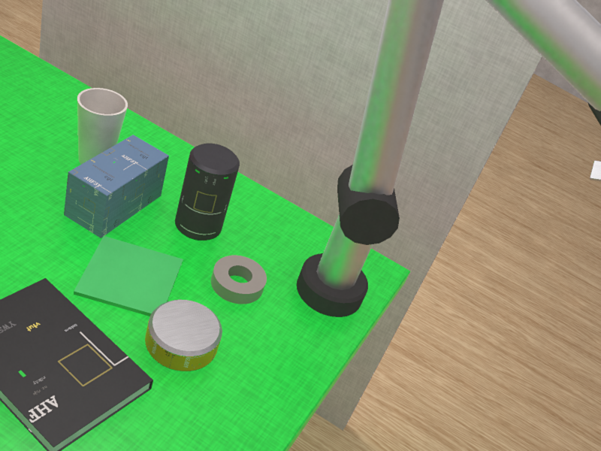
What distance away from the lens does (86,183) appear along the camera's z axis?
92.9cm

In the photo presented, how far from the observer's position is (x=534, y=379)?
6.293ft

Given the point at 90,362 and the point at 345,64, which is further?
the point at 345,64

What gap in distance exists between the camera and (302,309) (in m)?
0.970

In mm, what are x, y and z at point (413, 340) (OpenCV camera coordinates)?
(290, 296, 1904)

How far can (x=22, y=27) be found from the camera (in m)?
2.537

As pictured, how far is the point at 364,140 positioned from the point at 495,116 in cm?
38.3

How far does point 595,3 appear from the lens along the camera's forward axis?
3.217 meters

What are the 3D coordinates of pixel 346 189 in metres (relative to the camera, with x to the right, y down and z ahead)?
(0.055, -0.043, 0.889)

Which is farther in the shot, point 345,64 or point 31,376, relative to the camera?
point 345,64

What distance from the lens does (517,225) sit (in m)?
2.454

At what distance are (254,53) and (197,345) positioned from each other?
630 mm

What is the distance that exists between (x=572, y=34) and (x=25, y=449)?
642 mm

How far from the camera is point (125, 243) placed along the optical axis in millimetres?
962

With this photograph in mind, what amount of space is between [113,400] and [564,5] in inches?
22.85

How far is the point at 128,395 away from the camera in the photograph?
30.60 inches

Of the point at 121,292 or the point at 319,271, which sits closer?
the point at 121,292
